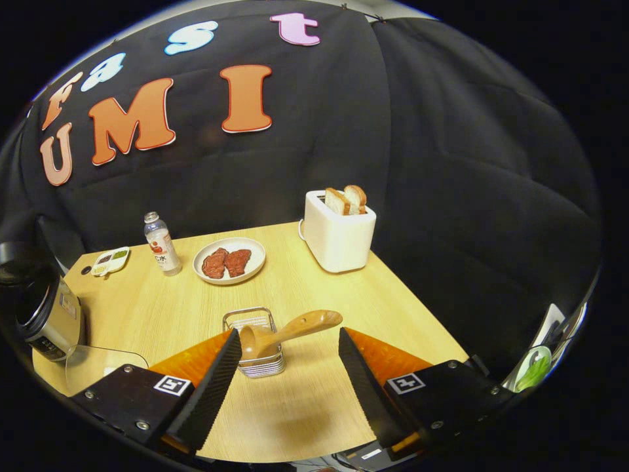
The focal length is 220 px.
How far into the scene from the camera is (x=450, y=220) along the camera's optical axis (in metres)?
0.60

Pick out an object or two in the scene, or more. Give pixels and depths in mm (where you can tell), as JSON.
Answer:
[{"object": "bottle", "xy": [160, 246], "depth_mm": 421}, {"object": "wire chopstick holder", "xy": [260, 364]}, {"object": "white toaster", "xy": [337, 239], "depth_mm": 454}, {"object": "rice cooker", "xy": [45, 316]}, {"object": "small divided dish", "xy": [111, 260], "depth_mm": 475}, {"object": "clear bowl", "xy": [96, 367]}]

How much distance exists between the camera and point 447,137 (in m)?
0.51

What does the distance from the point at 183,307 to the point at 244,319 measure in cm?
15.6

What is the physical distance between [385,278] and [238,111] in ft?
2.32

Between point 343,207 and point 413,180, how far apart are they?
0.44m

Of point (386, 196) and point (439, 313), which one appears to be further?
point (386, 196)

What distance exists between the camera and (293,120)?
0.61m

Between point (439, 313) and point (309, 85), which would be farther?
point (439, 313)

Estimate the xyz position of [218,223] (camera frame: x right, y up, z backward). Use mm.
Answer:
(-355, 53, -719)

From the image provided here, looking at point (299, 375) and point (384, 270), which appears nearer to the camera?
point (299, 375)

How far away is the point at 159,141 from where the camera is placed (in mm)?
477

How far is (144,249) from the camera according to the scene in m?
0.58

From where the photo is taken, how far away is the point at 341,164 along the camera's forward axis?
0.75m

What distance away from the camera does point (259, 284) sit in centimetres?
46.7

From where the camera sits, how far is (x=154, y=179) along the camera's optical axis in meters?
0.54

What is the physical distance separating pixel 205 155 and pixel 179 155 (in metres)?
0.09

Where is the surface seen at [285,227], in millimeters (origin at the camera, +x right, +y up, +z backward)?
(-103, 36, -738)
